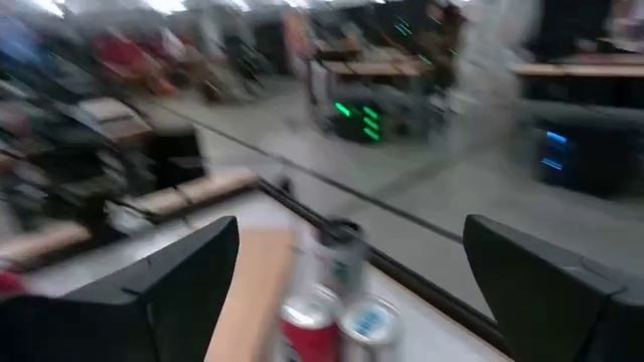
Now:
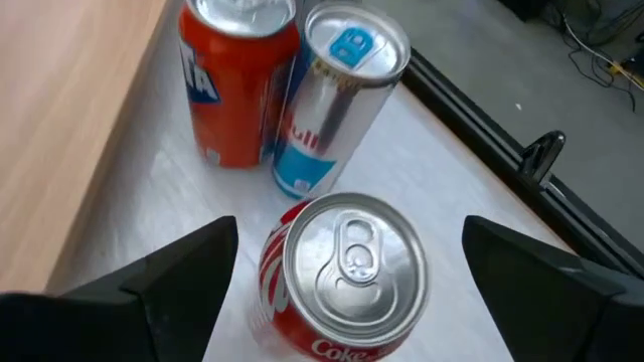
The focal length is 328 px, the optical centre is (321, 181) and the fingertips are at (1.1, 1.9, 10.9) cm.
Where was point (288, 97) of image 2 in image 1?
[341, 356]
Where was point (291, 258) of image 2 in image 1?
out of view
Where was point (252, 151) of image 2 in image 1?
out of view
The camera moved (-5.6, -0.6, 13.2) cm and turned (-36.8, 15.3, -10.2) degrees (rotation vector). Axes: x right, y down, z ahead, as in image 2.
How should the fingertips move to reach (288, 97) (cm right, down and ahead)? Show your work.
In image 1: (341, 356)
Lens distortion: small
Without the rotation = (341, 356) rotated by (36.8, -15.3, 10.2) degrees = (242, 125)
Disparity in x = 242 − 288 = -46 px
Pixels from centre = 242 − 321 = -79 px
Depth = (focal length × move right − pixels from centre × move ahead) / disparity = (328 × (-5.6) − (-79) × 13.2) / (-46) = (-1836.8 − (-1042.8)) / (-46) = -794 / (-46) = 17.3 cm
Right of the camera = (x − centre x) × depth / focal length = (288 − 321) × 17.3 / 328 = -1.7 cm
Down from the camera = (y − centre y) × depth / focal length = (97 − 181) × 17.3 / 328 = -4.4 cm
From the fingertips = (right, down, depth) − fingertips = (-1.7, -4.4, 17.3) − (1.1, 1.9, 10.9) = (-2.8, -6.3, 6.4) cm
Between the fingers? no
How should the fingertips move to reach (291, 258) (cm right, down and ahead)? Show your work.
In image 1: out of view, so can't triangulate
Depth ≈ 11.3 cm
Right of the camera = (x − centre x) × depth / focal length = (291 − 321) × 11.3 / 328 = -1.0 cm
Down from the camera = (y − centre y) × depth / focal length = (258 − 181) × 11.3 / 328 = 2.7 cm
From the fingertips = (right, down, depth) − fingertips = (-1.0, 2.7, 11.3) − (1.1, 1.9, 10.9) = (-2.1, 0.8, 0.4) cm
Between the fingers? maybe
